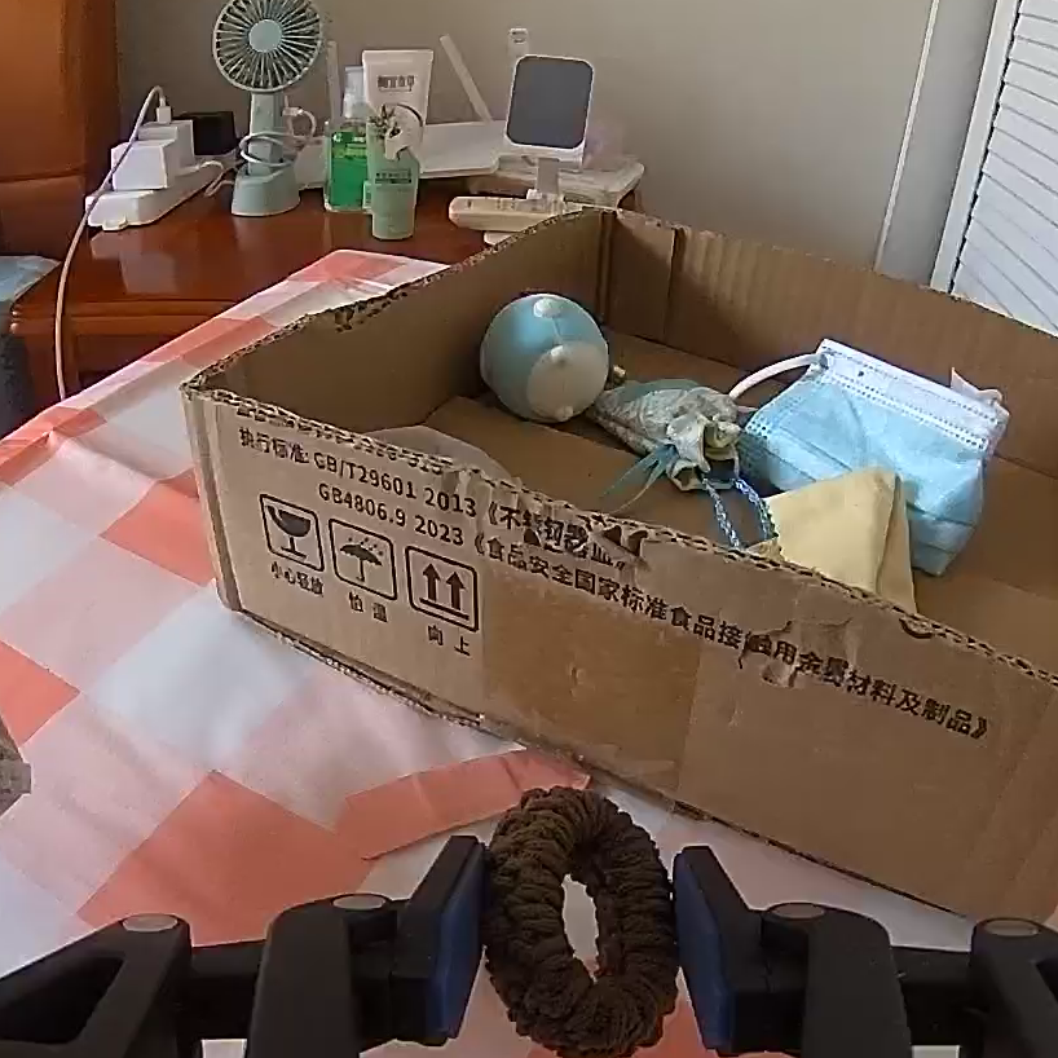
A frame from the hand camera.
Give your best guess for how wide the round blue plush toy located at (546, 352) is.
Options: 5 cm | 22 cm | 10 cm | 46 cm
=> 5 cm
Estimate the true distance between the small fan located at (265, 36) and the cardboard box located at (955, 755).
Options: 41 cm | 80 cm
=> 80 cm
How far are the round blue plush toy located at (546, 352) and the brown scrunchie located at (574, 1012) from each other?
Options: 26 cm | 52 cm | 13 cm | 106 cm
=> 26 cm
